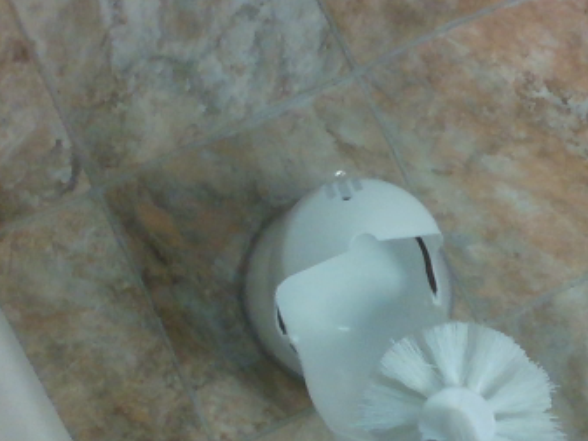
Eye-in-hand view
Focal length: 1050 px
**Question:** Which one is more in the foreground, the spot at 213,251 or the spot at 304,323?
**Answer:** The spot at 304,323.

**Question:** Which one is more in the foreground, the small white brush holder located at 342,281 or the spot at 189,318?
**Answer:** The small white brush holder located at 342,281.

**Question:** Compute the depth of the spot at 573,164 in camera coordinates.
**Answer:** 712 mm.

**Question:** I'd like the distance from the camera to the spot at 264,272.
**Answer:** 665 mm.

**Question:** How far away does the spot at 7,400 sit from the point where this was shot?
**Answer:** 668 mm.

**Question:** Distance between the small white brush holder located at 342,281 and the spot at 264,272 please
**Answer:** 93 mm.

